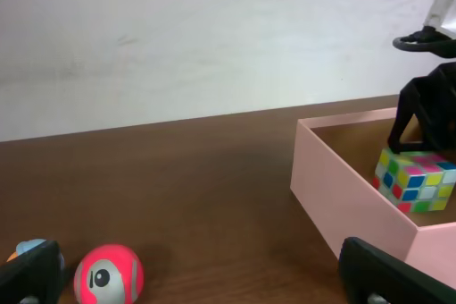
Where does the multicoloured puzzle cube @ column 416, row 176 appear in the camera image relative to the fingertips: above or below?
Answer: In the camera image, the multicoloured puzzle cube @ column 416, row 176 is above the fingertips.
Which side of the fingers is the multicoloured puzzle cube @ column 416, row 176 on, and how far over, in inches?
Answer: Looks like 8.8 in to the right.
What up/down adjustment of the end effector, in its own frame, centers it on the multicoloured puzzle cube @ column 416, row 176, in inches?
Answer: It's 3.3 in down in the gripper's frame.
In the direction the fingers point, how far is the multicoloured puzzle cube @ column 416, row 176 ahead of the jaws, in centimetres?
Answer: About 19.1 cm.
